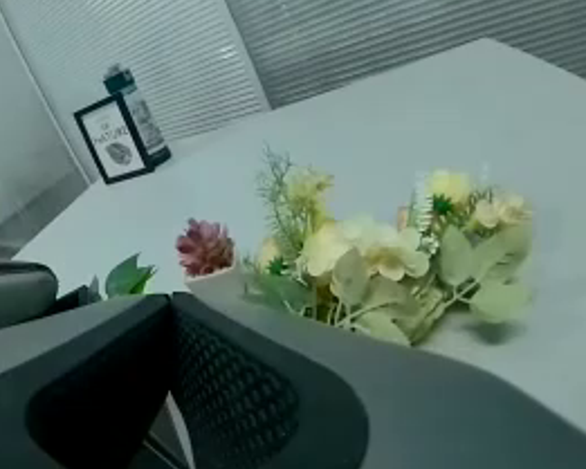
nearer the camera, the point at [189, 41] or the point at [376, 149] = point at [376, 149]
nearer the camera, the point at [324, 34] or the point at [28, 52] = point at [324, 34]
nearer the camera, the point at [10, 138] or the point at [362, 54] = point at [362, 54]
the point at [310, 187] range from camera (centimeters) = 29.6
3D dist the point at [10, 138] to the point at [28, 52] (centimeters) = 70.7
